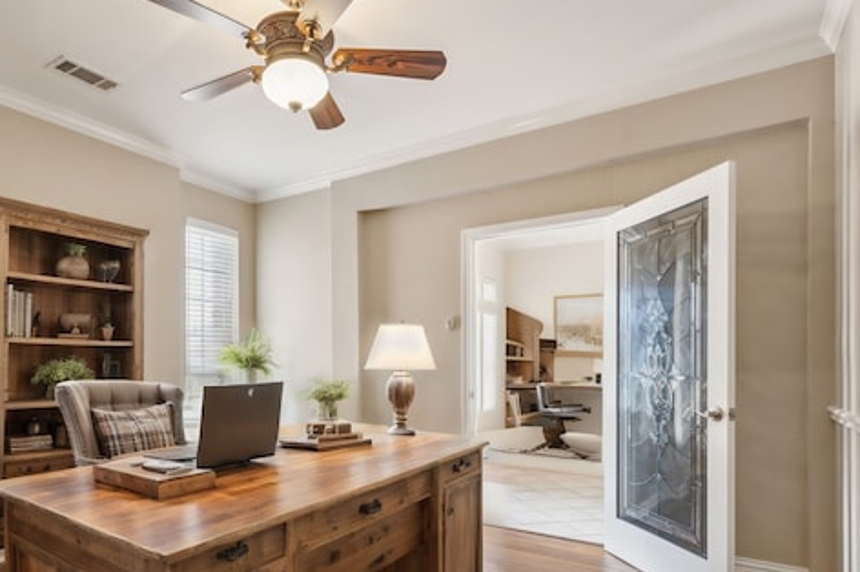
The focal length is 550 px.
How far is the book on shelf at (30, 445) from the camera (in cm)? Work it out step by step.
Endpoints: (7, 445), (53, 441)
Physical size ≈ 28.6 cm
Size in pixels = √((53 − 7)² + (445 − 441)²) = 46 px
Distance from the camera = focal length × physical size / size in pixels = 550 × 28.6 / 46 = 342.0 cm
